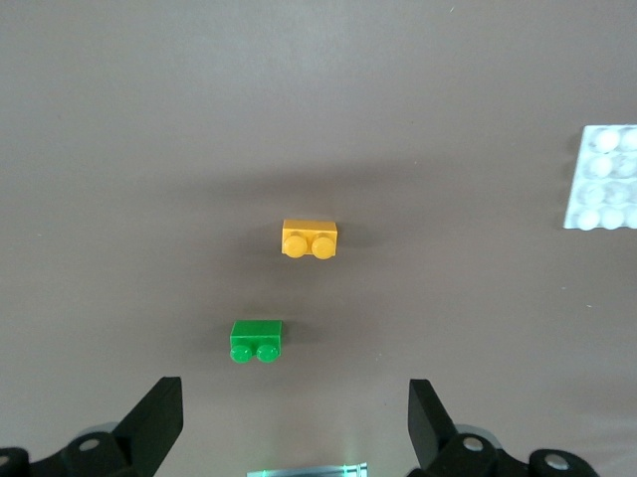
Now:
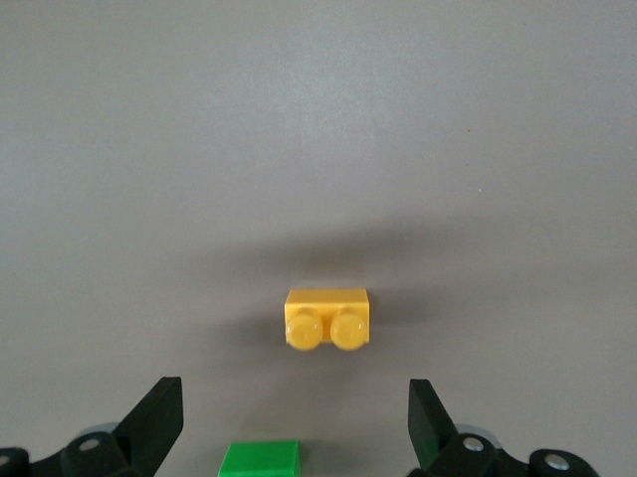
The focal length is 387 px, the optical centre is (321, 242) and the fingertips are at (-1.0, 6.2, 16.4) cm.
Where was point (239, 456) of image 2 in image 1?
[242, 327]
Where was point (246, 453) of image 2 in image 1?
[247, 325]
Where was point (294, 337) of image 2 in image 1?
[288, 249]
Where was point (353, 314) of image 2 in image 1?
[327, 237]
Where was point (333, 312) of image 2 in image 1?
[314, 235]
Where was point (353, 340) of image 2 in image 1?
[326, 253]
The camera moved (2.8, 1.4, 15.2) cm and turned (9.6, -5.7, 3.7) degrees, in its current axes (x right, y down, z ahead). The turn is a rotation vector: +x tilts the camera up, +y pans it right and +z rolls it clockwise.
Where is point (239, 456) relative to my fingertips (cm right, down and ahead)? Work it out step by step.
Same point in image 1: (242, 327)
Lens distortion: small
With the camera's turn undone = (242, 327) rotated by (-9.6, 5.7, -3.7) degrees = (286, 400)
Disparity in y = 400 − 456 = -56 px
Pixels from centre = 400 − 242 = 158 px
Depth = (focal length × move down − pixels from centre × move ahead) / disparity = (387 × 1.4 − 158 × 15.2) / (-56) = (541.8 − 2401.6) / (-56) = -1859.8 / (-56) = 33.2 cm
Right of the camera ≈ -7.1 cm
Down from the camera ≈ 18.6 cm
Offset = (right, down, depth) − fingertips = (-7.1, 18.6, 33.2) − (-1.0, 6.2, 16.4) = (-6.1, 12.4, 16.8) cm
Between the fingers? no
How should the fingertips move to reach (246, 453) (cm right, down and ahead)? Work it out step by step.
Same point in image 1: (247, 325)
Lens distortion: small
With the camera's turn undone = (247, 325) rotated by (-9.6, 5.7, -3.7) degrees = (291, 398)
Disparity in y = 398 − 453 = -55 px
Pixels from centre = 398 − 242 = 156 px
Depth = (focal length × move down − pixels from centre × move ahead) / disparity = (387 × 1.4 − 156 × 15.2) / (-55) = (541.8 − 2371.2) / (-55) = -1829.4 / (-55) = 33.3 cm
Right of the camera ≈ -6.5 cm
Down from the camera ≈ 18.4 cm
Offset = (right, down, depth) − fingertips = (-6.5, 18.4, 33.3) − (-1.0, 6.2, 16.4) = (-5.5, 12.2, 16.9) cm
Between the fingers? no
